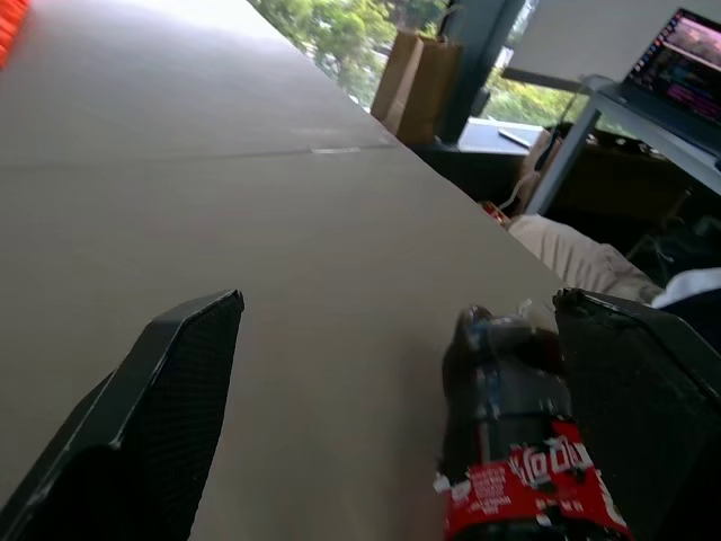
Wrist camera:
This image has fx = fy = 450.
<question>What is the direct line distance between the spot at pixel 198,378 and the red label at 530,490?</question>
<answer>approximately 107 millimeters</answer>
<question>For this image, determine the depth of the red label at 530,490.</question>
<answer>approximately 131 millimeters</answer>
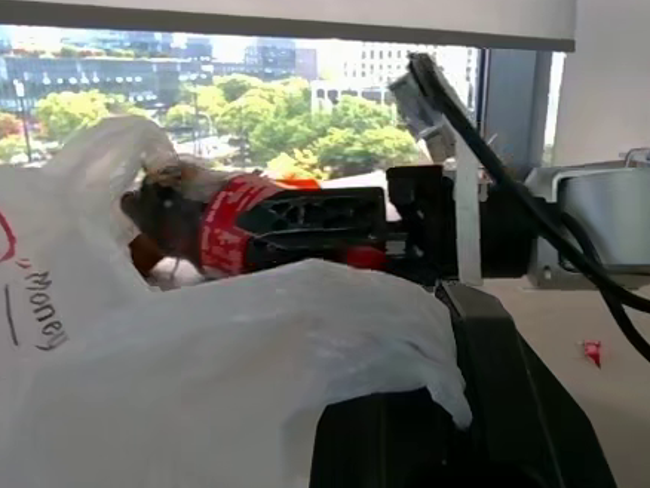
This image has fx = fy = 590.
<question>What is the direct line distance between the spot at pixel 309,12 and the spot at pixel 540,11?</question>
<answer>approximately 450 millimeters</answer>
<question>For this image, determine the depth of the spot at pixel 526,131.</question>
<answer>approximately 1133 millimeters</answer>
